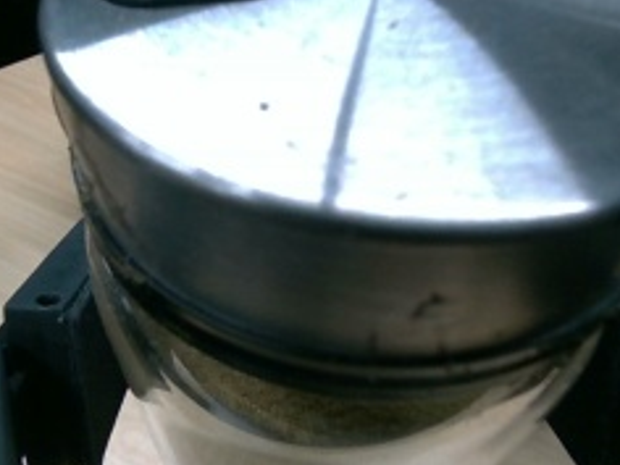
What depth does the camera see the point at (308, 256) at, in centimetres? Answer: Approximately 4.5 centimetres.
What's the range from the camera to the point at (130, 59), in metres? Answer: Maybe 0.050 metres.
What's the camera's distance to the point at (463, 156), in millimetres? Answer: I'd say 46 millimetres.
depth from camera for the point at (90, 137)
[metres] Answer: Roughly 0.048 metres.
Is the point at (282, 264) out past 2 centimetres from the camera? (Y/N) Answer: Y
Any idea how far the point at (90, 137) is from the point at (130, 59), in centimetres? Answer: Straight line: 0.8 centimetres.
